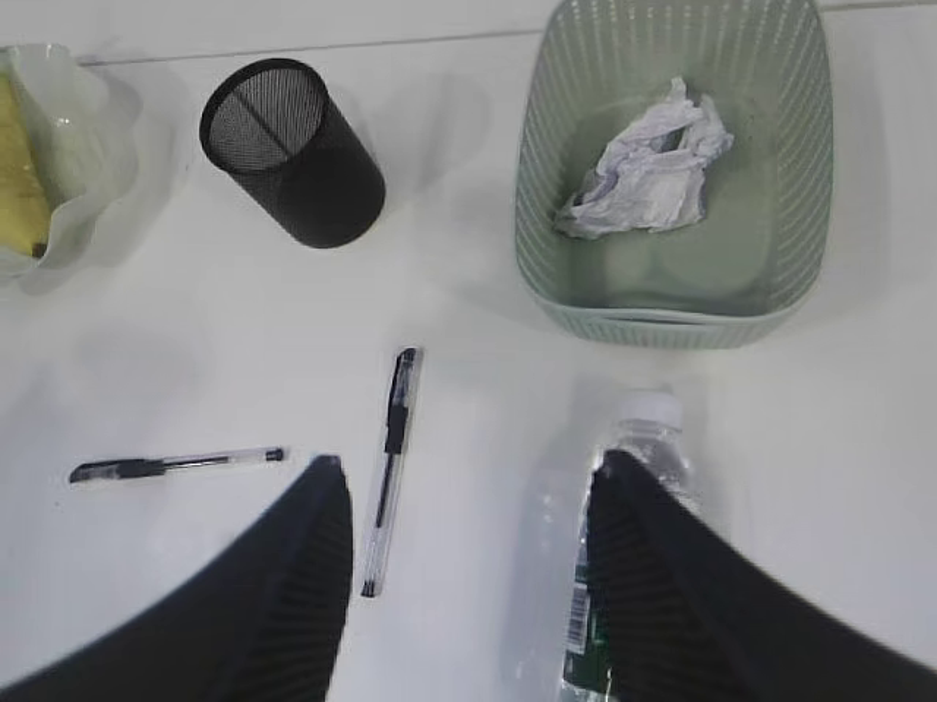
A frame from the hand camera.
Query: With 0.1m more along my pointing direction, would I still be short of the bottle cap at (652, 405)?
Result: yes
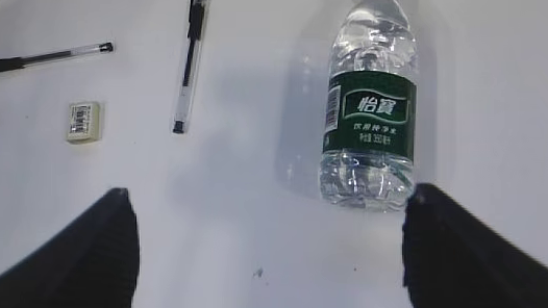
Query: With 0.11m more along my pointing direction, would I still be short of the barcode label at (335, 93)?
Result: yes
